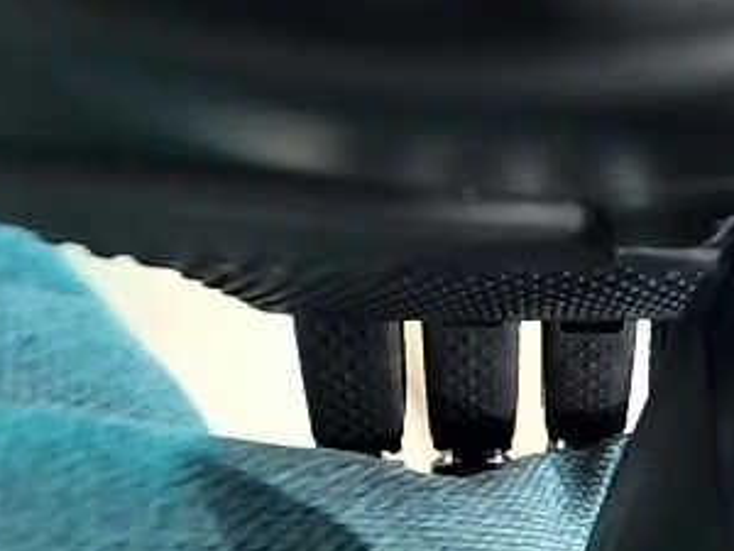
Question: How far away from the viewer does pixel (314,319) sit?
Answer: 11.2 centimeters.

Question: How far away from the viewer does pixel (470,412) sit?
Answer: 13.2 centimeters.

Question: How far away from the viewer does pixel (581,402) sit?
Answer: 13.3 centimeters.

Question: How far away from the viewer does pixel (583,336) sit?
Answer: 12.2 centimeters.

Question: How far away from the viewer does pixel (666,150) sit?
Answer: 5.5 centimeters.

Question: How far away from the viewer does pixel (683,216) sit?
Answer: 6.3 centimeters.

